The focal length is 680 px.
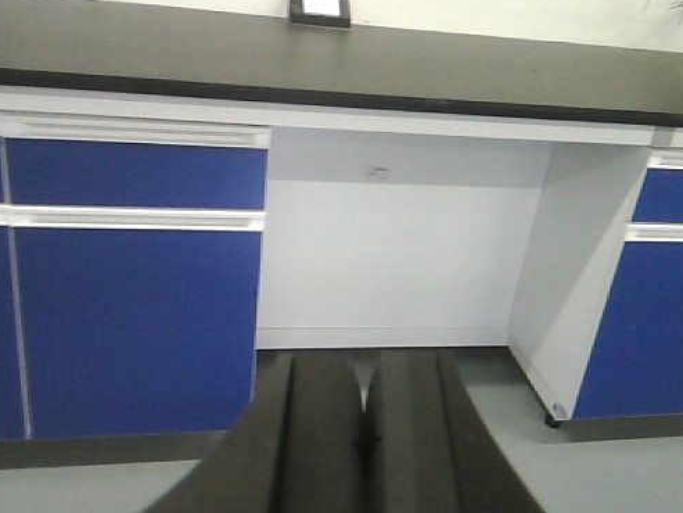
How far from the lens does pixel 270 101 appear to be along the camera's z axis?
1062mm

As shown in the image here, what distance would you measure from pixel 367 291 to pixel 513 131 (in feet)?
2.187

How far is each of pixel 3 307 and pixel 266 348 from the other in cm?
69.7

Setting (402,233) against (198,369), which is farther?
(402,233)

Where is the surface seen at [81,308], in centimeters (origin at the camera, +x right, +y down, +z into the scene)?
(-44.3, 8.8, 119.6)

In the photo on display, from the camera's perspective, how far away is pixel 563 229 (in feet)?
5.036

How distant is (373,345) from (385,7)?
2.848 feet

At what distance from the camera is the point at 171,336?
125.1 centimetres

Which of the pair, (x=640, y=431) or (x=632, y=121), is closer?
(x=632, y=121)

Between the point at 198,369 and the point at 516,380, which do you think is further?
the point at 516,380

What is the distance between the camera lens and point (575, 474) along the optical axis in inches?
57.86

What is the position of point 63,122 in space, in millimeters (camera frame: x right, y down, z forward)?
(-422, -204, 1053)

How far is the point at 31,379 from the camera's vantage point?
48.83 inches

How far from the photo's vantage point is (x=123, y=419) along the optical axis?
4.312 feet

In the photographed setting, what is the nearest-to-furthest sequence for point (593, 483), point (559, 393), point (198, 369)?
point (198, 369)
point (593, 483)
point (559, 393)

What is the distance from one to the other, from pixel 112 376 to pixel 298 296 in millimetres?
523

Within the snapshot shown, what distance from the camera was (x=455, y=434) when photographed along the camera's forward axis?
0.092 metres

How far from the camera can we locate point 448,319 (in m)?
1.778

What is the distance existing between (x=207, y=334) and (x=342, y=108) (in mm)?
483

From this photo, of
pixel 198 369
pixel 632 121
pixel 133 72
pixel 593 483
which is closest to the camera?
pixel 133 72

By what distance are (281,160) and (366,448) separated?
1.443 metres

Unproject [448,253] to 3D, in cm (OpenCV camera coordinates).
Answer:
(26.2, -0.9, 168.6)

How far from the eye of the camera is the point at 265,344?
5.651 feet
